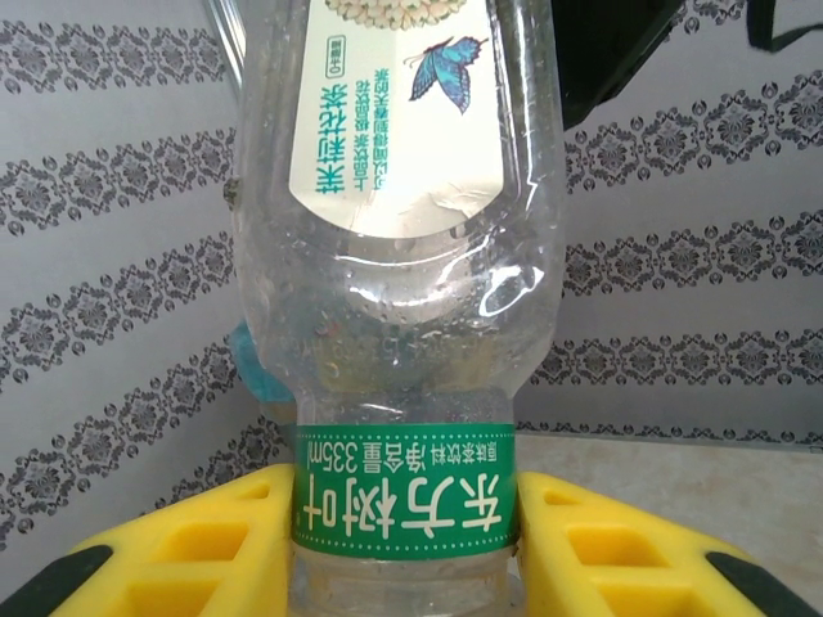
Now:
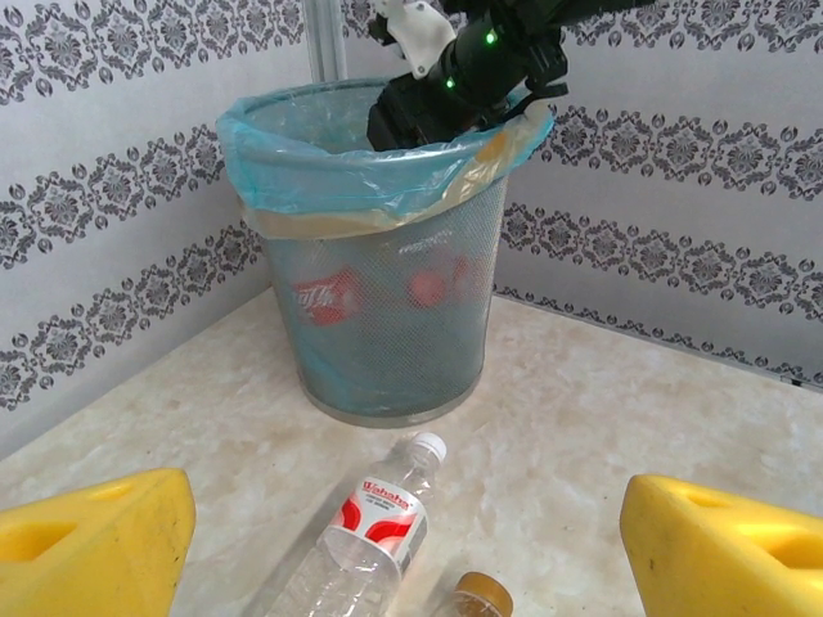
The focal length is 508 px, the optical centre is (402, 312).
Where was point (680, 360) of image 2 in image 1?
[703, 454]
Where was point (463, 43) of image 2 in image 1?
moved
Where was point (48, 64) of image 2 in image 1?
[81, 329]
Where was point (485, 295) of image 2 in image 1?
hidden
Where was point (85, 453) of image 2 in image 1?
out of view
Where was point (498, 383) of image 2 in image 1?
hidden
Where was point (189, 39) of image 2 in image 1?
[193, 278]
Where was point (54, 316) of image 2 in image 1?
hidden
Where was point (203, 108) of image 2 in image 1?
[211, 330]
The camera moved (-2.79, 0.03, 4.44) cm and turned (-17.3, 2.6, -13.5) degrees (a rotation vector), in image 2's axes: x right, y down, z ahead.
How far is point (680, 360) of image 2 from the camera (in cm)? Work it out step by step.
Same point in image 1: (703, 454)
Lens distortion: small
With the camera's turn undone = (703, 454) rotated by (17.3, -2.6, 13.5) degrees = (637, 355)
Shift in x = 637 - 680 = -43 px
Pixels from centre = 637 - 402 = 235 px
Depth = (focal length * move right - pixels from centre * move ahead) / shift = (508 * (-2.79) - 235 * 4.44) / (-43) = (-1417.32 - 1043.4) / (-43) = -2460.72 / (-43) = 57.2 cm
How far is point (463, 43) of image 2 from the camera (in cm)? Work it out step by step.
Same point in image 1: it moved, so can't triangulate
Depth ≈ 35.3 cm
